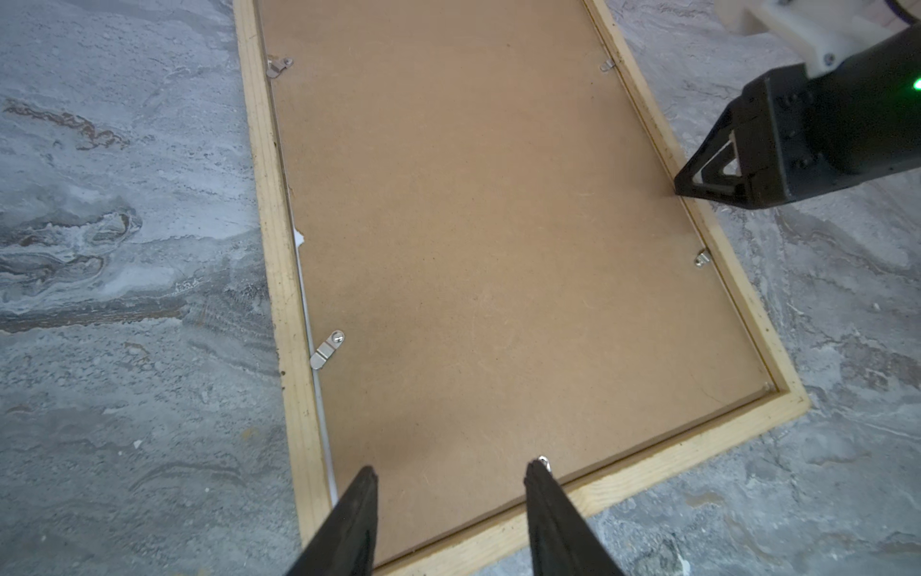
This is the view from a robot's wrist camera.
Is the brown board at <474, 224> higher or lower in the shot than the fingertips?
higher

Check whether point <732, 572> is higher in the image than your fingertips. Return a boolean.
false

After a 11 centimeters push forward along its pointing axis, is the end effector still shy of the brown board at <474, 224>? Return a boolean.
true

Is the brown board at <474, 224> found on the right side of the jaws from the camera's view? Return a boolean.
true

